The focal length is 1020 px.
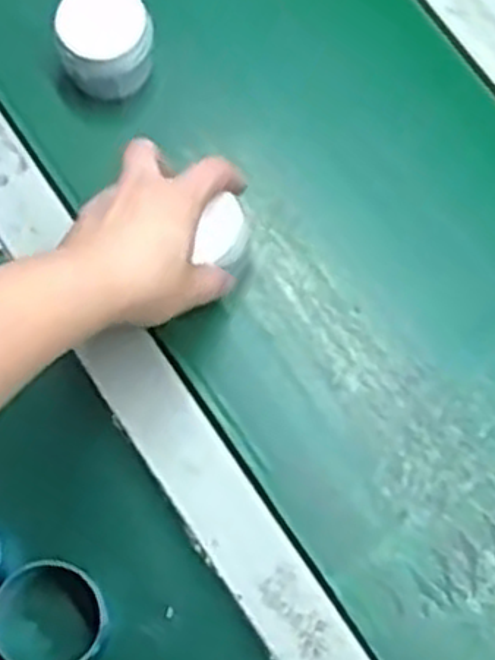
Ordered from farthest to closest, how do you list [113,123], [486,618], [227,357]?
[113,123] → [227,357] → [486,618]

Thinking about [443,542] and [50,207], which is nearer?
[443,542]

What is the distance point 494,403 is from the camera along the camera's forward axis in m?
0.686

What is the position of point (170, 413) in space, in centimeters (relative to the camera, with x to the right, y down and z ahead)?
(-5.2, 5.6, 68.3)

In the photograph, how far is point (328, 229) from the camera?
2.421ft

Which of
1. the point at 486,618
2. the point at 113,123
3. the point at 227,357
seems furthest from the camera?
the point at 113,123

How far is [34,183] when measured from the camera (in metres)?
0.749

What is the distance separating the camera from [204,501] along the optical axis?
66.1cm

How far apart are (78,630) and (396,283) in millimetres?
322

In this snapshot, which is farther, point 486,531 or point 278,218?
point 278,218

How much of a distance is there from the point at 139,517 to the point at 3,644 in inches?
4.64

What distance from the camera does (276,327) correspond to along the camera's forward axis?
2.313 feet

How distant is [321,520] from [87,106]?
0.346m

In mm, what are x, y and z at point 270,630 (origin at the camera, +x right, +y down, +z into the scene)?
(15, 190, 628)

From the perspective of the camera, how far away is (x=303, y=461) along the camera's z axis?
67.3cm

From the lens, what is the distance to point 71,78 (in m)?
0.766

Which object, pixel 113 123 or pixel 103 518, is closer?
pixel 103 518

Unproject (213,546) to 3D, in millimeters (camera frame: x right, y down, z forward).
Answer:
(-22, 140, 649)

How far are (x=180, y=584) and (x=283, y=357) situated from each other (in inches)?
6.64

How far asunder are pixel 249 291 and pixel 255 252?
29 millimetres

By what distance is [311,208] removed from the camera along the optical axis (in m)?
0.743

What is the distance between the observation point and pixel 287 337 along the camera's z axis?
0.703 meters

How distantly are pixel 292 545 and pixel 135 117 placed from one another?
33.3 cm
